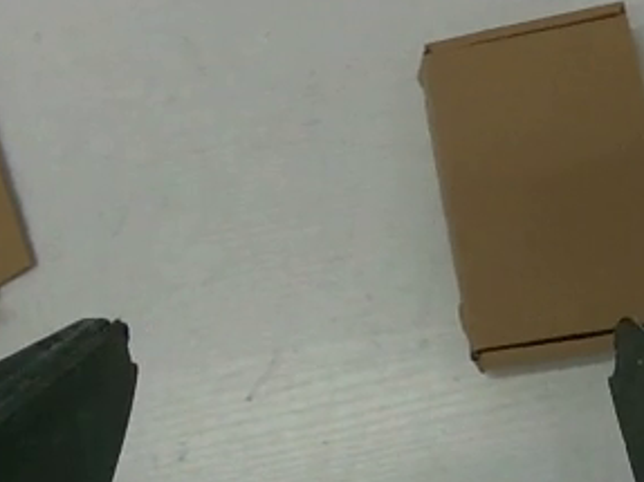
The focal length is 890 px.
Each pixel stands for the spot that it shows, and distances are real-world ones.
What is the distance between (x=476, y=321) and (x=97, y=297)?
0.17 metres

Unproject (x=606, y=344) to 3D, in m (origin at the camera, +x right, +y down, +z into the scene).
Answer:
(0.101, 0.037, 0.310)

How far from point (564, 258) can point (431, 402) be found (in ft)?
0.26

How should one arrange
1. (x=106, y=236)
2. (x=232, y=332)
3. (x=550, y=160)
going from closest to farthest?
(x=550, y=160), (x=232, y=332), (x=106, y=236)

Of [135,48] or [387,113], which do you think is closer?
[387,113]

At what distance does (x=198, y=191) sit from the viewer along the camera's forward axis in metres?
0.40

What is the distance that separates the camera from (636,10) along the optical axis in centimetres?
36.3

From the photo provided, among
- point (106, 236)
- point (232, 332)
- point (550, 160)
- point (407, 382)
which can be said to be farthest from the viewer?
point (106, 236)

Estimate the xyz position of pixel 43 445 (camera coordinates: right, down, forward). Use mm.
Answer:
(-34, 25, 113)

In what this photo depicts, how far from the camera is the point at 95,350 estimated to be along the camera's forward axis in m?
0.13

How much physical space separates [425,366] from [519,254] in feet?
0.20

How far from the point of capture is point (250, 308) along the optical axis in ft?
1.23

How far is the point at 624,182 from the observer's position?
32.0 cm

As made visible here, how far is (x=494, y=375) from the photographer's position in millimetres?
343

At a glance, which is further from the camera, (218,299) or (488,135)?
(218,299)

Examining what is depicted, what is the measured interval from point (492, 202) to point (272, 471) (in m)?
0.14

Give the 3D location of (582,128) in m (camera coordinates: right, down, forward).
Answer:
(0.099, -0.043, 0.328)

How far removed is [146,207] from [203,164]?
3.2cm

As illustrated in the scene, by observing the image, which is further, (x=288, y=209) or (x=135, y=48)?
(x=135, y=48)

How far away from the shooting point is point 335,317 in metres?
0.36

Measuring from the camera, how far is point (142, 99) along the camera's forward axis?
1.362 feet

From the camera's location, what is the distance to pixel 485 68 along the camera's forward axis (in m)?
0.34

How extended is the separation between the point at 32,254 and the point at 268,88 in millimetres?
131
